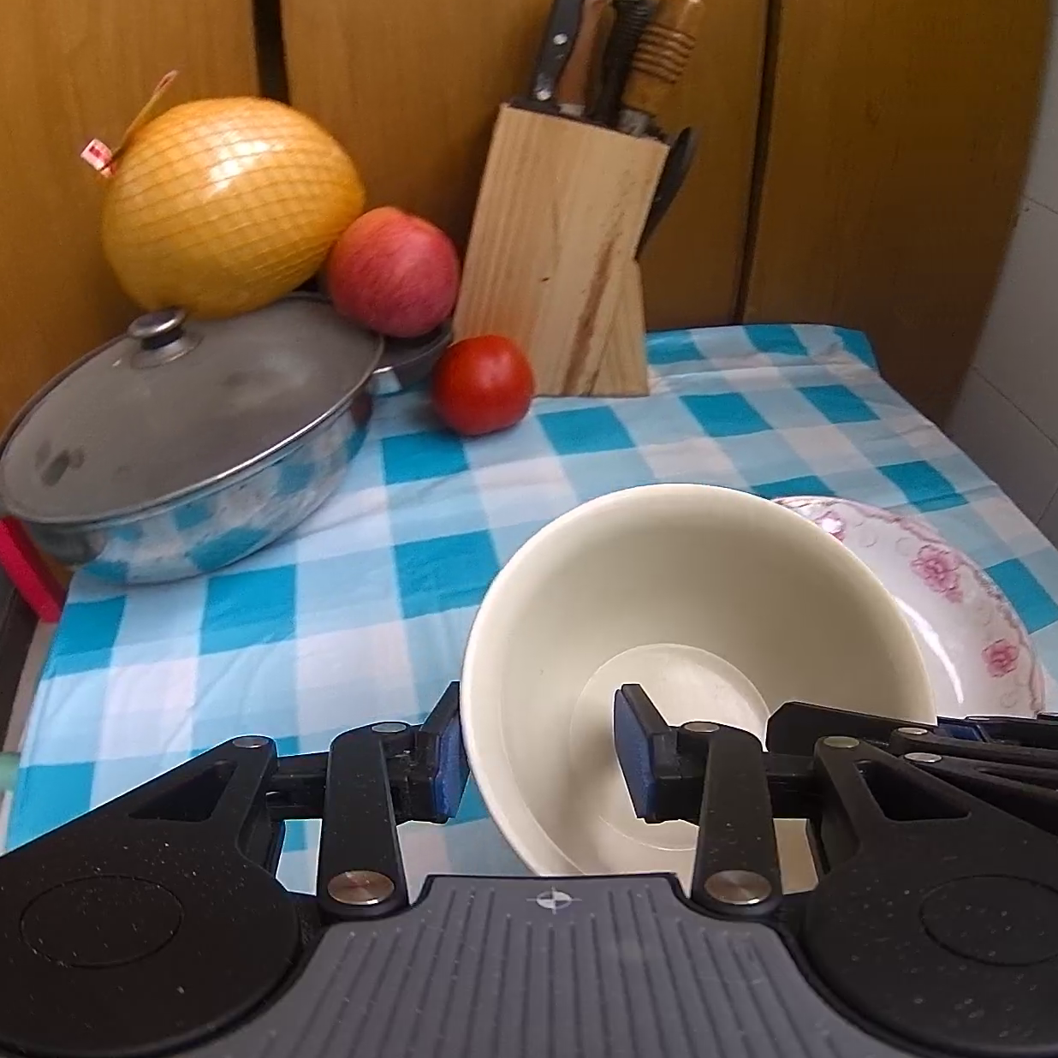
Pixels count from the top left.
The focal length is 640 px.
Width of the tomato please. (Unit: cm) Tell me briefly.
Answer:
About 6.8 cm, judging by the image.
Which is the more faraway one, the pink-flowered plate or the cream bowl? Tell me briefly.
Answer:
It's the pink-flowered plate.
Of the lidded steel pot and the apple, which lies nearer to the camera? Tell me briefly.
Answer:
The lidded steel pot, it seems.
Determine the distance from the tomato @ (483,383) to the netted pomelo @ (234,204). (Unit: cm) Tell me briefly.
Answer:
Somewhere around 19.0 cm.
